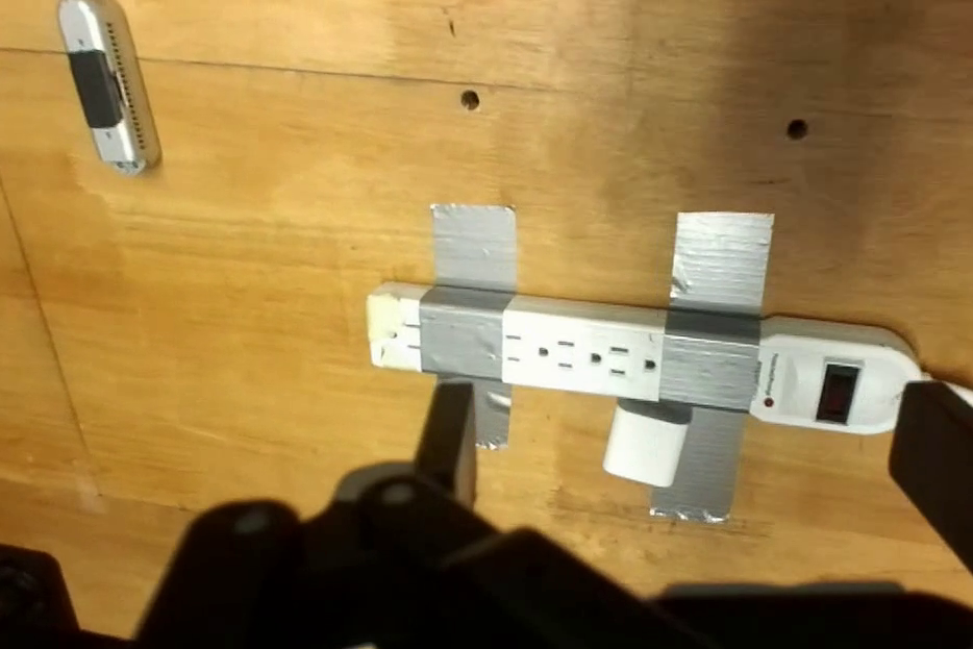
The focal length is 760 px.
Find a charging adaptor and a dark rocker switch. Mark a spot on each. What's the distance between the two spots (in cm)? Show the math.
Charging adaptor: pixel (643, 442), depth ≈ 41.9 cm
Dark rocker switch: pixel (839, 392), depth ≈ 37.4 cm
Difference across the image ≈ 9.5 cm
Depth difference = 41.9 − 37.4 = 4.5 cm
Straight-line distance = √(difference across the image² + depth difference²) = √(9.5² + 4.5²) = 10.5 cm
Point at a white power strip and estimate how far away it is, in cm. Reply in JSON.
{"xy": [578, 348], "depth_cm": 40.1}
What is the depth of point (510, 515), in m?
0.495
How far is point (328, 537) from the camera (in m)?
0.108
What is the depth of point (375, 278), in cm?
44.1
